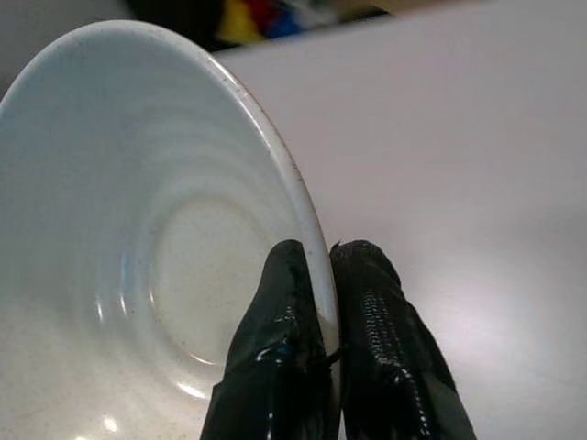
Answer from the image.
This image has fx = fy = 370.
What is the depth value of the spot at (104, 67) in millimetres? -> 105 mm
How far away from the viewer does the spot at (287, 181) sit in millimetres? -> 71 mm
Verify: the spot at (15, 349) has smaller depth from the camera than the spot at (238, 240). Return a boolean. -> false
